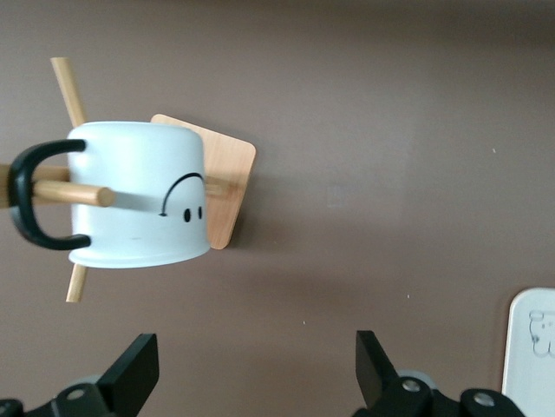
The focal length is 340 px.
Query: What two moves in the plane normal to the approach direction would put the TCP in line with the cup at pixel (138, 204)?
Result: Slide 7.6 centimetres left and 6.3 centimetres up.
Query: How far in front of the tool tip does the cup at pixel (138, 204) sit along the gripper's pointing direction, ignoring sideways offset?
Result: 4.6 centimetres or so.
